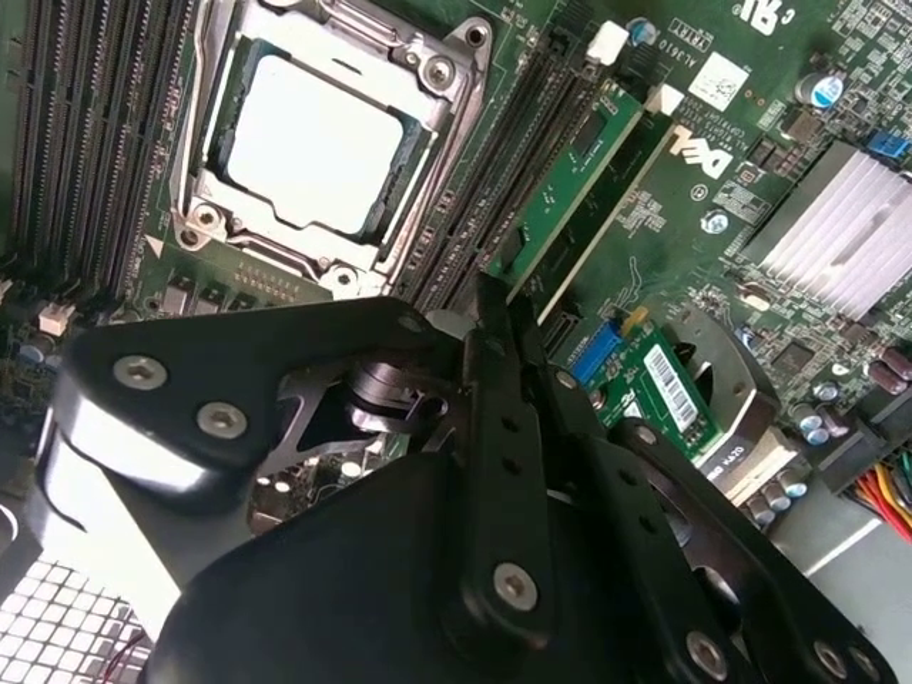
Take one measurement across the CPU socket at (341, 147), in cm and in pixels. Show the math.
Real size: about 7.9 cm
Opposite edges: (185, 124), (452, 164)
Size in pixels = sqrt((452 - 185)^2 + (164 - 124)^2) = 270 px
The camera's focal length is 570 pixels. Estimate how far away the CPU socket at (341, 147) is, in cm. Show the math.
Distance = focal length * real size / size in pixels = 570 * 7.9 / 270 = 16.7 cm
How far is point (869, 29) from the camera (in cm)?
15.2
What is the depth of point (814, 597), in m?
0.09
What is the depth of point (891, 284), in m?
0.18
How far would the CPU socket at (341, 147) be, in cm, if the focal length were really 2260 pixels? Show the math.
Distance = focal length * real size / size in pixels = 2260 * 7.9 / 270 = 66.1 cm
